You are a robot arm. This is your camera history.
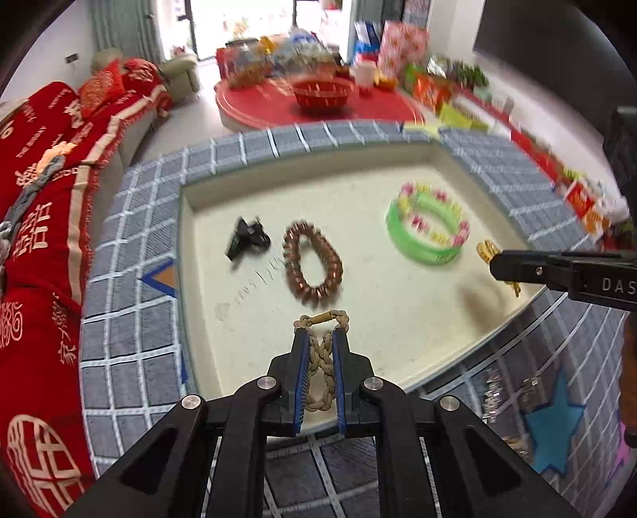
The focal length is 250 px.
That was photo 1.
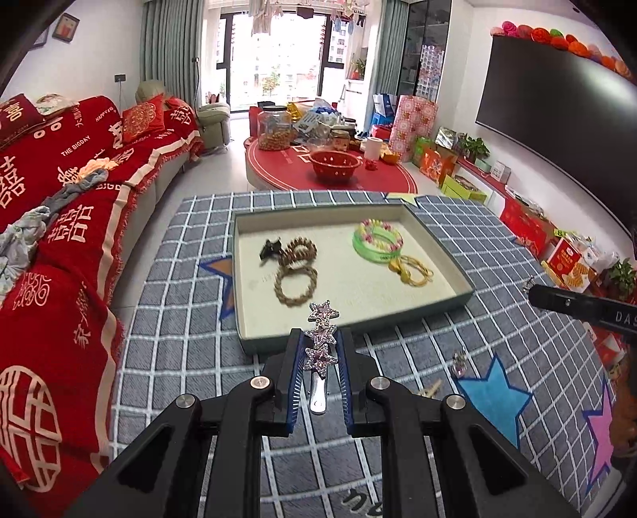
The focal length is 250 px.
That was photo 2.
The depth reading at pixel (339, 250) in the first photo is nineteen centimetres.
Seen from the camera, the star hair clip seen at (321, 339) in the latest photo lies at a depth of thirteen centimetres.
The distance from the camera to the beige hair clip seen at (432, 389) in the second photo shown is twenty-one centimetres.
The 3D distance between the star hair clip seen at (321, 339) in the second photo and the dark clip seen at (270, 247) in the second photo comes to twenty-one centimetres.
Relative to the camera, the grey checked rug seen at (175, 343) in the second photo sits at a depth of twenty-three centimetres.
